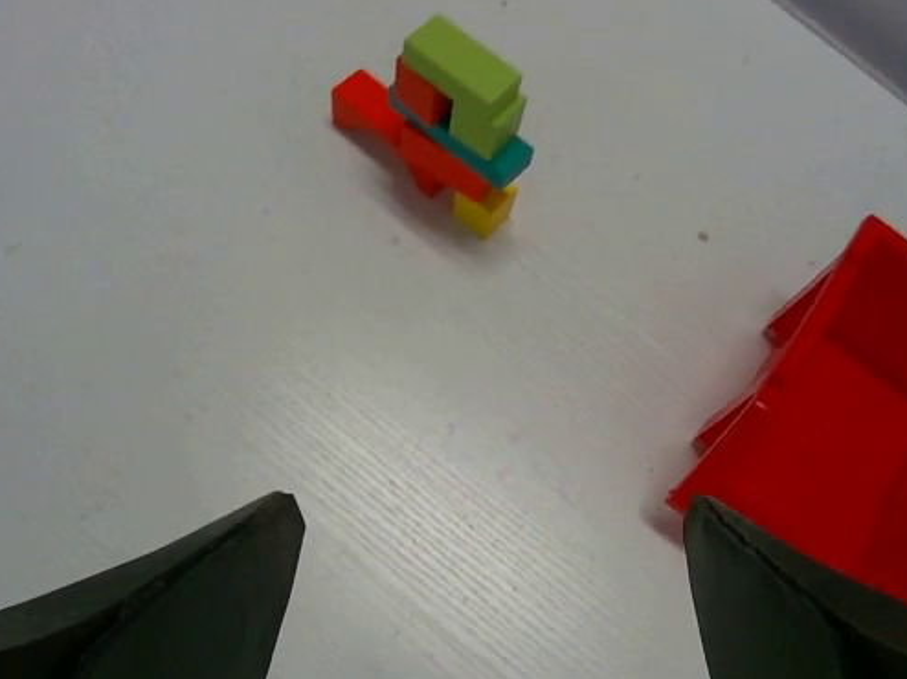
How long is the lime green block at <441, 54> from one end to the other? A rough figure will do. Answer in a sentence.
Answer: My estimate is 5 cm.
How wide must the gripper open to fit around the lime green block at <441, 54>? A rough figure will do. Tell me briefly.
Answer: Roughly 3 cm.
